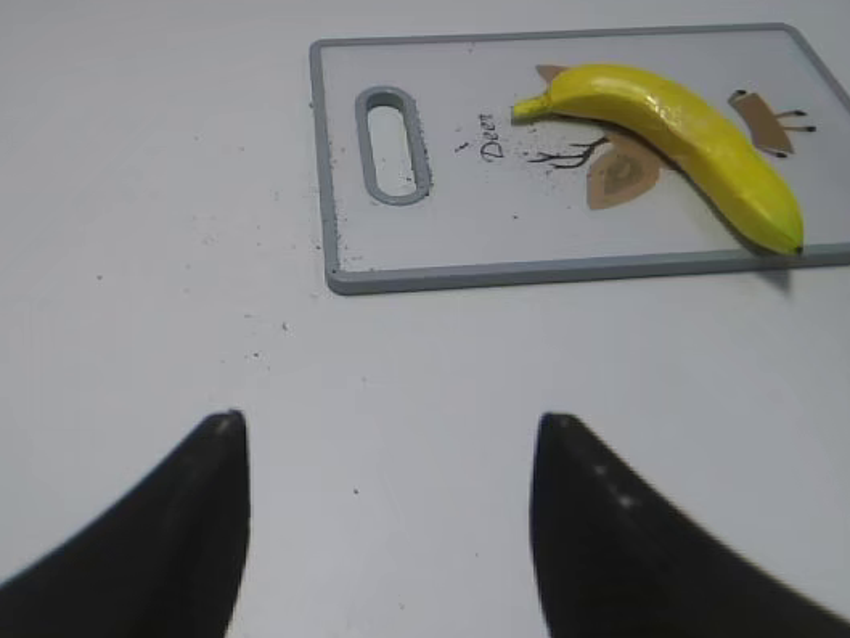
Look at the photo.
How far do the arm's fingertips sit from the board at column 343, row 174? Answer in centimetres.
36.8
I want to know how far the banana at column 678, row 140 is from the camera. Answer in centimetres.
47.6
Relative to my gripper, is the banana at column 678, row 140 on the left or the right?
right
